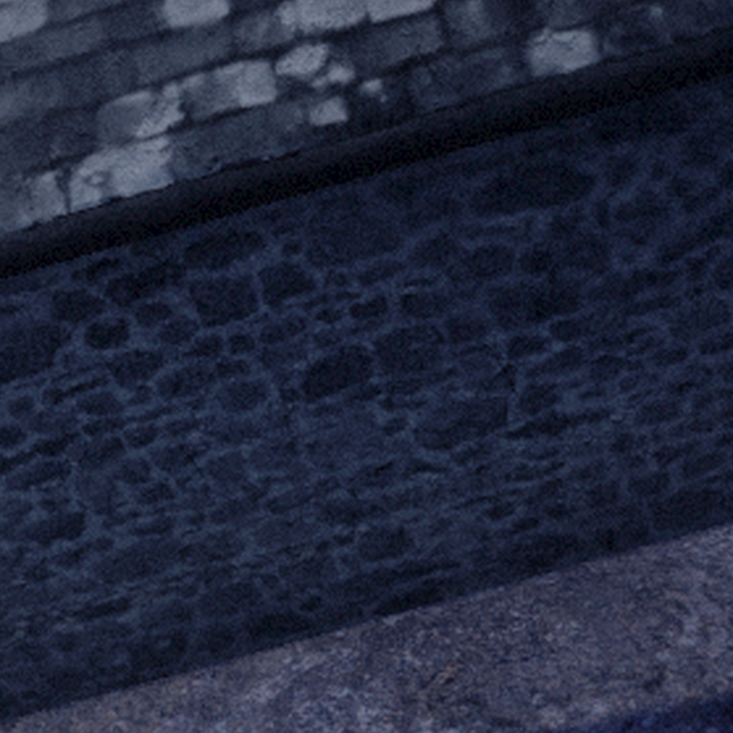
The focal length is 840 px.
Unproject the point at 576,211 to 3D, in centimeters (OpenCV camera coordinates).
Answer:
(115, -81, 458)

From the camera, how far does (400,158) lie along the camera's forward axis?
4.35m

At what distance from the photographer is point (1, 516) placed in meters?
5.29

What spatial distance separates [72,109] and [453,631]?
3560mm

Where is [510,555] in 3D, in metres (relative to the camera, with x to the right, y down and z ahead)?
(0.96, 1.25, 5.34)

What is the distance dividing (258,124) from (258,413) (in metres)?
1.54

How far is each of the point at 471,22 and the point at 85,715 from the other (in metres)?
4.80

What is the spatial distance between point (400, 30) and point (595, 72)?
102 cm

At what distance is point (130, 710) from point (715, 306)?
4.47m

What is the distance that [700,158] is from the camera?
14.6 feet

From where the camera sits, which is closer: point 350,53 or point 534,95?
point 534,95

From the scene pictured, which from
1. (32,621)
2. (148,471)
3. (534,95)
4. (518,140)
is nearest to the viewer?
(534,95)

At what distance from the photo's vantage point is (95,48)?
4.95 m

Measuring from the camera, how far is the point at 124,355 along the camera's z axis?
493 centimetres

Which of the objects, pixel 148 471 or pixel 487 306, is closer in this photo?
pixel 487 306

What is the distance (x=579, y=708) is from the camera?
4190 millimetres

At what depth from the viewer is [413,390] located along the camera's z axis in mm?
4955

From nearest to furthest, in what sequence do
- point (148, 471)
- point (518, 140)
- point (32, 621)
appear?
1. point (518, 140)
2. point (148, 471)
3. point (32, 621)

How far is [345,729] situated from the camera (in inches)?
183

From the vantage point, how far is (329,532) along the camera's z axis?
5297 millimetres

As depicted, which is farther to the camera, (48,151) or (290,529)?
(290,529)

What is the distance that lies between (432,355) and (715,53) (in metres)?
2.09

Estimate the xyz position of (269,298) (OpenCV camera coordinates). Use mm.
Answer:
(-484, -329, 4793)
